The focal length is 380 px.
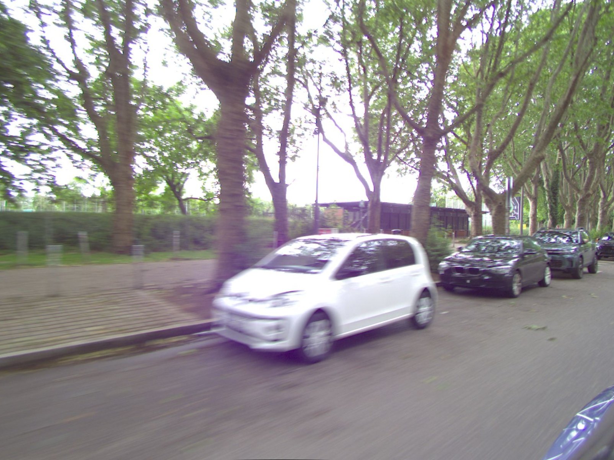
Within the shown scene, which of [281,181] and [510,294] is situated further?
[281,181]

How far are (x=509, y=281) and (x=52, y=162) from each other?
2470 cm

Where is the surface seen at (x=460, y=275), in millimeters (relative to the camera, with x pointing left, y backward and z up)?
(-3648, -9390, -1036)

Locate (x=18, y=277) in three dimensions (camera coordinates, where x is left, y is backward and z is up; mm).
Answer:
(6551, -8257, -1044)

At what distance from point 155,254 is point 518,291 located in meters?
11.2

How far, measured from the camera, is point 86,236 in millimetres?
13063

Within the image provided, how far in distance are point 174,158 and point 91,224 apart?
754 cm

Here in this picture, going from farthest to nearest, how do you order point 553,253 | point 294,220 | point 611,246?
point 611,246
point 294,220
point 553,253

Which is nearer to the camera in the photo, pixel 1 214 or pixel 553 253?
pixel 553 253

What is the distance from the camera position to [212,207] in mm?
35175

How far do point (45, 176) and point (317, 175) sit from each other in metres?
17.4

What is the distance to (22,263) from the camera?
9828mm

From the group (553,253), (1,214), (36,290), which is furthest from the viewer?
(1,214)

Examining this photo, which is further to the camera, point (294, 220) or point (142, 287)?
point (294, 220)

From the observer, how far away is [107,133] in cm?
1358

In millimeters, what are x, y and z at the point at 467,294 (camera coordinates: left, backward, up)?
(-3772, -9245, -1471)

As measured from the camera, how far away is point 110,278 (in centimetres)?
879

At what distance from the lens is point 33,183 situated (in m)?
24.5

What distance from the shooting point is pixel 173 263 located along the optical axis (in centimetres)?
1181

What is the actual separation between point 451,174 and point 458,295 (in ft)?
77.2

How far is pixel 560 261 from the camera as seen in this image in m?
13.0

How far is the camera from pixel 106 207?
13.6 meters

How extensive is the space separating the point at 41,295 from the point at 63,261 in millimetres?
4574
